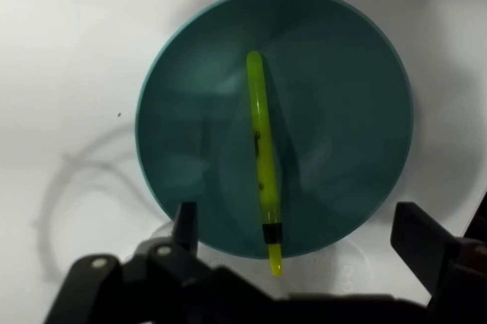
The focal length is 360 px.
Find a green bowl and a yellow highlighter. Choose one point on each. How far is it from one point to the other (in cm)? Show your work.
Green bowl: pixel (338, 86), depth ≈ 26.6 cm
Yellow highlighter: pixel (265, 167), depth ≈ 26.6 cm
Difference in the image plane ≈ 8.0 cm
Depth difference = 26.6 - 26.6 = 0.0 cm
Distance = √(difference in the image plane² + depth difference²) = √(8.0² + 0.0²) = 8.0 cm
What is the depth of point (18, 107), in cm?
26.7
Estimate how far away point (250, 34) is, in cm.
24.3
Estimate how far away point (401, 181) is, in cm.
31.7
